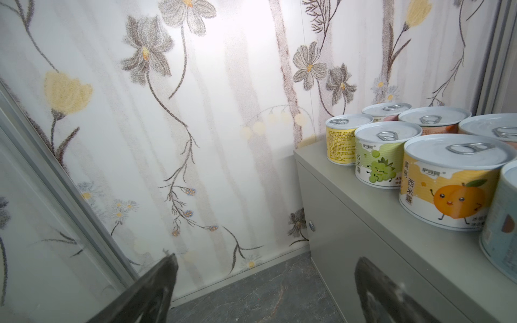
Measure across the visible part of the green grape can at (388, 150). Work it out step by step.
Real span ≈ 9.2 cm
Edges: (388, 121), (388, 188)
Apparent span = 188 − 121 = 67 px
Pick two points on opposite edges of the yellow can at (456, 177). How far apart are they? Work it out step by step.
Real span ≈ 9.3 cm
Edges: (449, 229), (462, 134)
Apparent span = √((462 − 449)² + (229 − 134)²) = 96 px
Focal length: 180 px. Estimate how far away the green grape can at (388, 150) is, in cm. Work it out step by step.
Depth = focal length × real span ÷ apparent span = 180 × 9.2 ÷ 67 = 24.7 cm
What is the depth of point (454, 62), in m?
0.56
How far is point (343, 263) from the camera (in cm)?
32.4
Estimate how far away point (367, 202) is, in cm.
22.2
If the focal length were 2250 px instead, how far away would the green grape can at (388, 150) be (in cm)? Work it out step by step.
Depth = focal length × real span ÷ apparent span = 2250 × 9.2 ÷ 67 = 309.0 cm
